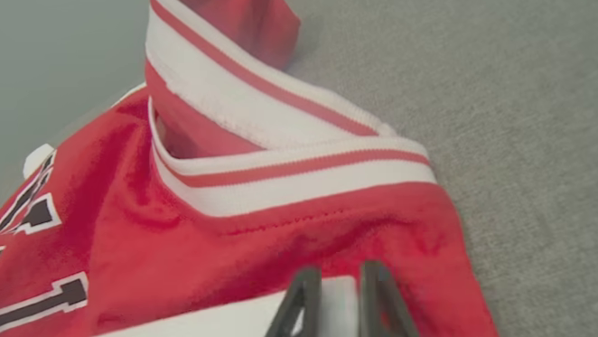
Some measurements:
From the surface at (467, 169), how far is the surface at (541, 67)?
About 4.4 cm.
please estimate depth for the surface at (332, 186)
About 12.5 cm.
The surface at (300, 128) or the surface at (387, 224), which one's closer?
The surface at (387, 224).
Find the depth of the surface at (467, 169).
About 13.5 cm.
